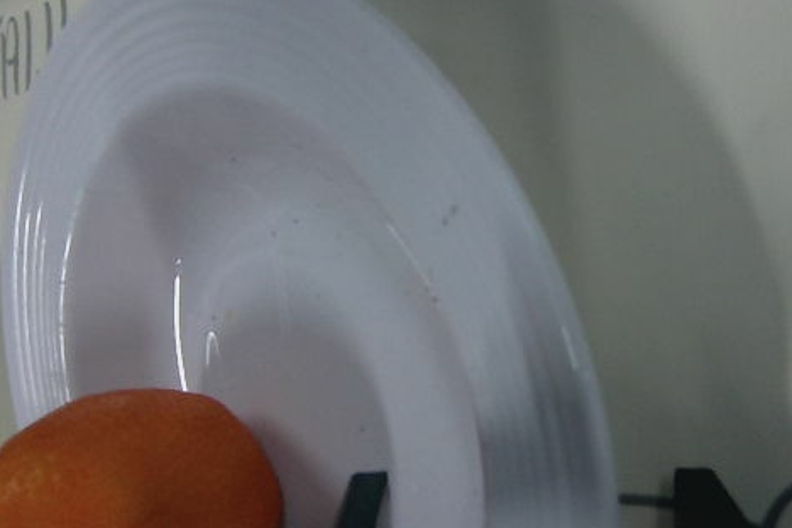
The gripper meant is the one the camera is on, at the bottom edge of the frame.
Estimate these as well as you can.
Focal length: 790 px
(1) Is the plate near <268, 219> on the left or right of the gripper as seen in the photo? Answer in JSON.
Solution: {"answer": "left"}
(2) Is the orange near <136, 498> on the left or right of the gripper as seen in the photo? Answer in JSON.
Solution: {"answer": "left"}
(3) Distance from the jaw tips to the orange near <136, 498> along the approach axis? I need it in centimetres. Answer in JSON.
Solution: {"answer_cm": 1.8}
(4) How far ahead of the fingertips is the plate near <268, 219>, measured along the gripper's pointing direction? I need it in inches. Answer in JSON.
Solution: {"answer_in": 2.3}
